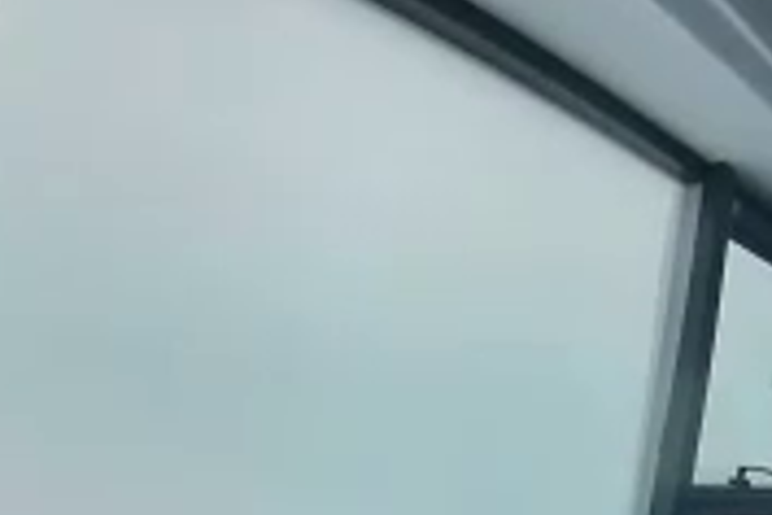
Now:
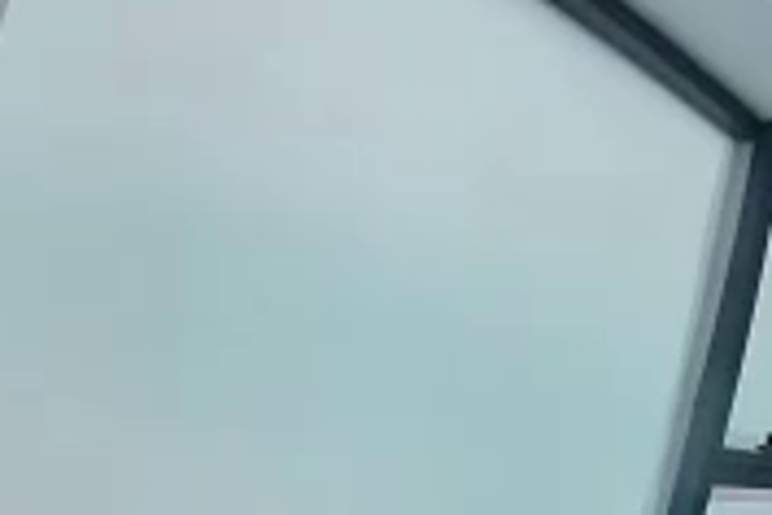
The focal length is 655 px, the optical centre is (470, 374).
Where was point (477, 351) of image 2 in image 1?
[438, 411]
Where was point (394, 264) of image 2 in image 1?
[351, 333]
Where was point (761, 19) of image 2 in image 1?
[696, 69]
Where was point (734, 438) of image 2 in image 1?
[704, 476]
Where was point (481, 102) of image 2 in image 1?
[428, 169]
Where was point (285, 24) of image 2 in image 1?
[231, 107]
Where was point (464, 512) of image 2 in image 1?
out of view
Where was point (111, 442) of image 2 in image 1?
out of view
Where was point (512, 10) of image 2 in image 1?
[454, 77]
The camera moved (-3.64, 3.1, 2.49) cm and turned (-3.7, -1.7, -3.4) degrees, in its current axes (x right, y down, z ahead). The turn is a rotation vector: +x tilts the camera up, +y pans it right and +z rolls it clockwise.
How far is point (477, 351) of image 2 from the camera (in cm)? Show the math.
Match in image 1: (438, 411)
Lens distortion: small
With the camera's turn undone = (438, 411) rotated by (3.7, 1.7, 3.4) degrees = (457, 367)
Shift in x = 457 - 477 = -20 px
Pixels from centre = 457 - 470 = -13 px
Depth = (focal length × move right - pixels from centre × move ahead) / shift = (655 × (-3.64) - (-13) × 2.49) / (-20) = (-2384.2 - (-32.37)) / (-20) = -2351.83 / (-20) = 117.6 cm
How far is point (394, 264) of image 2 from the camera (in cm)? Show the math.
Match in image 1: (351, 333)
Lens distortion: small
With the camera's turn undone = (351, 333) rotated by (3.7, 1.7, 3.4) degrees = (374, 284)
Shift in x = 374 - 394 = -20 px
Pixels from centre = 374 - 470 = -96 px
Depth = (focal length × move right - pixels from centre × move ahead) / shift = (655 × (-3.64) - (-96) × 2.49) / (-20) = (-2384.2 - (-239.04)) / (-20) = -2145.16 / (-20) = 107.3 cm
